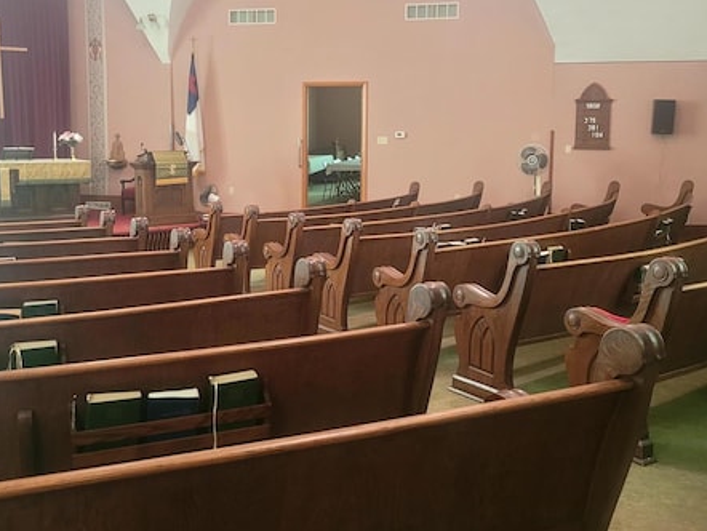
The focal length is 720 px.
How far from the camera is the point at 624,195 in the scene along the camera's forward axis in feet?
28.3

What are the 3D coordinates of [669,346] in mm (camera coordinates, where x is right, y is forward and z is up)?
(1237, 2908, -314)

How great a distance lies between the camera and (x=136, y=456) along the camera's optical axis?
1.84 metres

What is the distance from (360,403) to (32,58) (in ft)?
31.8

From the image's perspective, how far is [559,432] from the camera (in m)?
1.71

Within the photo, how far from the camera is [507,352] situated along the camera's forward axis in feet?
10.9

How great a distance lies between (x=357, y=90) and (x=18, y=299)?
1247 cm

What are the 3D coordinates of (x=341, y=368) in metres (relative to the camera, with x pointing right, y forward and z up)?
(-0.04, 2.09, -0.29)

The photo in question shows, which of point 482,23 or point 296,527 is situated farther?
point 482,23

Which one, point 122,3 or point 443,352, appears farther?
point 122,3

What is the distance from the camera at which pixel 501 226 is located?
498 cm

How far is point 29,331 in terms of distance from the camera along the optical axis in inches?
86.3

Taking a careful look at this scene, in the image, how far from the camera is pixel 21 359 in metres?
2.07

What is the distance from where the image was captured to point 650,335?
1.64 meters

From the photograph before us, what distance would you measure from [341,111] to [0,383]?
13710 mm

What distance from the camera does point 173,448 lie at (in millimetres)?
1853

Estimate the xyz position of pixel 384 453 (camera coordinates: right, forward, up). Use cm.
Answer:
(6, 150, -38)

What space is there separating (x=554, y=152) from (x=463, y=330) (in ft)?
19.2

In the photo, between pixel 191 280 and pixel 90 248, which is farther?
pixel 90 248

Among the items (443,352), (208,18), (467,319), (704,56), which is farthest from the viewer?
(208,18)

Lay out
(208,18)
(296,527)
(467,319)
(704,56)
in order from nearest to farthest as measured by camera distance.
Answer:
(296,527), (467,319), (704,56), (208,18)

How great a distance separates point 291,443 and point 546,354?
124 inches

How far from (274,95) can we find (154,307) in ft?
25.3
